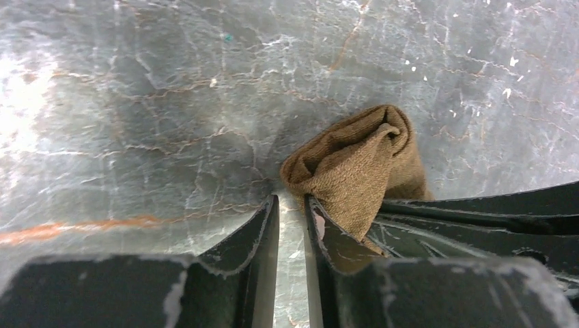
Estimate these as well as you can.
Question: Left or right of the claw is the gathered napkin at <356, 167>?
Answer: Right.

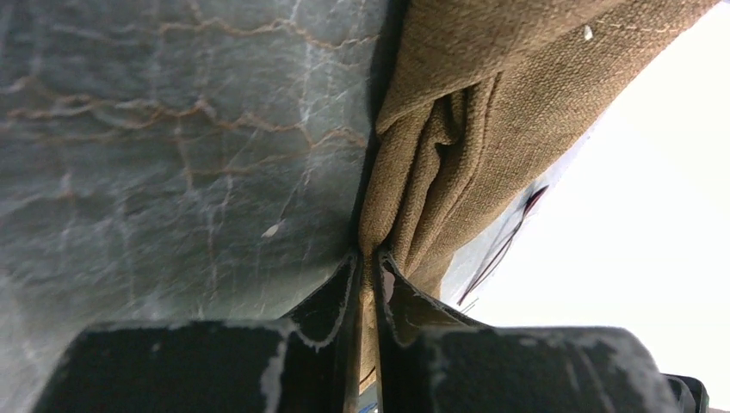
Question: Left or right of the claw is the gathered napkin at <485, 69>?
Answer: Right.

